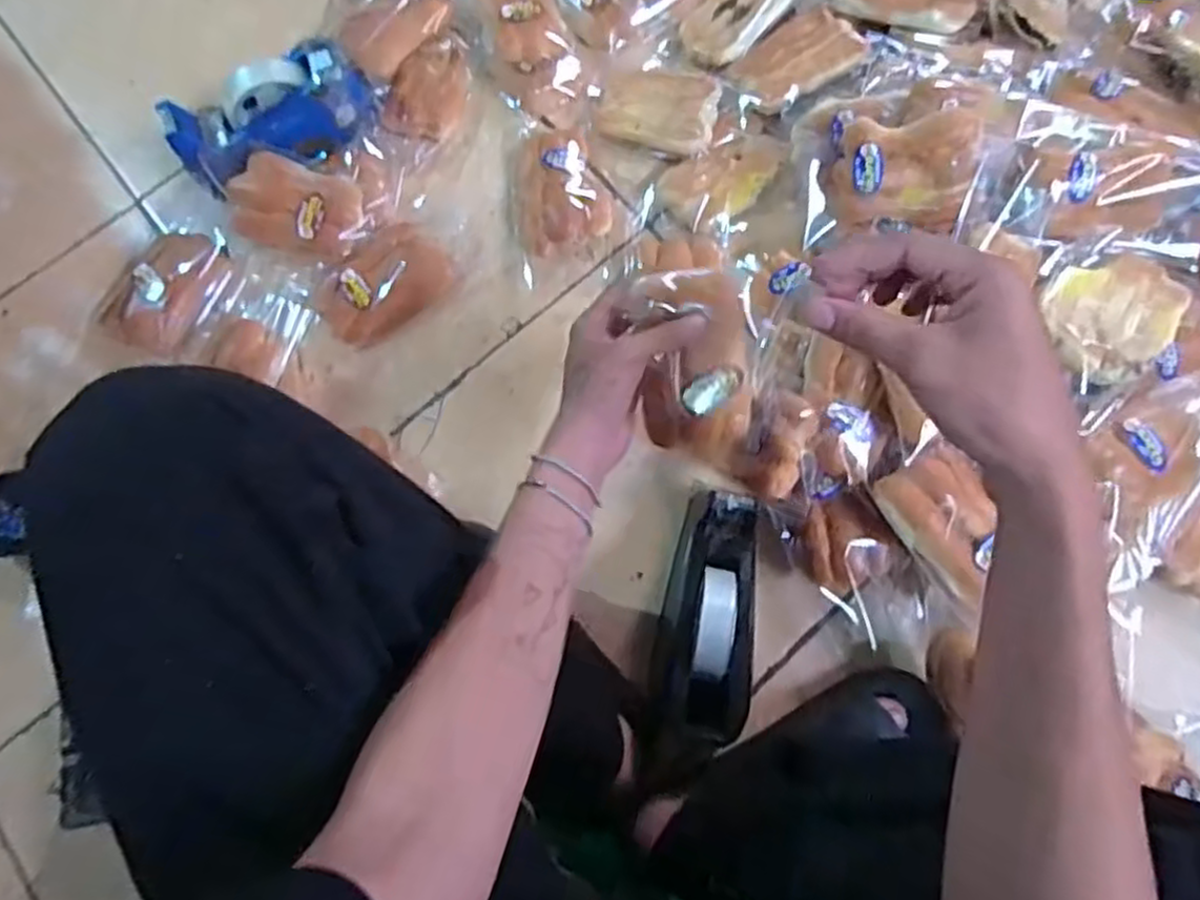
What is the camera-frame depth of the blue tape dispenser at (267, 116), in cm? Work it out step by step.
Opposite edges: (177, 158), (370, 79)
True span across the line of sight ≈ 21.6 cm
Span in pixels = √((370 − 177)² + (158 − 79)²) = 209 px
Focal length ≈ 750 px
Depth = focal length × true span / span in pixels = 750 × 21.6 / 209 = 77.5 cm
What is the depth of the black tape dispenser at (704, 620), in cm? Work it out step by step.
Opposite edges: (709, 489), (699, 745)
True span across the line of sight ≈ 21.8 cm
Span in pixels = √((709 − 699)² + (745 − 489)²) = 256 px
Depth = focal length × true span / span in pixels = 750 × 21.8 / 256 = 63.9 cm
